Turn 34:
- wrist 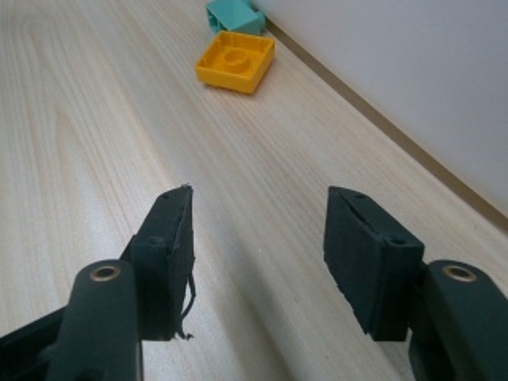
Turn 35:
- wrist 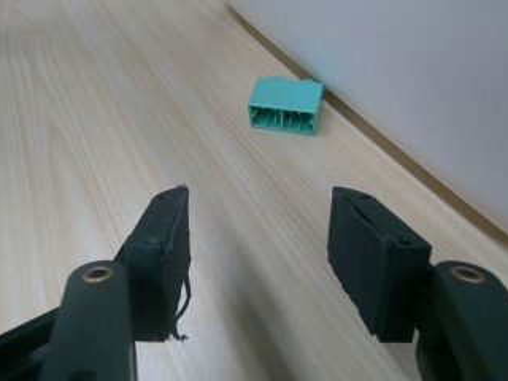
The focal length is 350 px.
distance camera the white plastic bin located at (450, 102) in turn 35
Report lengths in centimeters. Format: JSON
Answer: {"value_cm": 11.1}
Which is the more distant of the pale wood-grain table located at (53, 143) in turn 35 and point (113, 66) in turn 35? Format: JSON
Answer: {"value": "point (113, 66) in turn 35"}
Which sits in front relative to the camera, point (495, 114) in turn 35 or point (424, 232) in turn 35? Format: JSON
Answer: {"value": "point (495, 114) in turn 35"}
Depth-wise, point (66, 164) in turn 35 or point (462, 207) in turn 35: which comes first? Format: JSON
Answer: {"value": "point (462, 207) in turn 35"}
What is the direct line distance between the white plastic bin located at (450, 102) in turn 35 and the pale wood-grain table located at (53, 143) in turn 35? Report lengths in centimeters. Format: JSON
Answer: {"value_cm": 18.1}
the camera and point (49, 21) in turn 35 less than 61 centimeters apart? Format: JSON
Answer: {"value": true}
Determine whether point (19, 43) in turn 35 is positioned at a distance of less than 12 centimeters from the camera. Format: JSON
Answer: {"value": false}
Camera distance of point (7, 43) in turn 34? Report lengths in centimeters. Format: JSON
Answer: {"value_cm": 22.5}
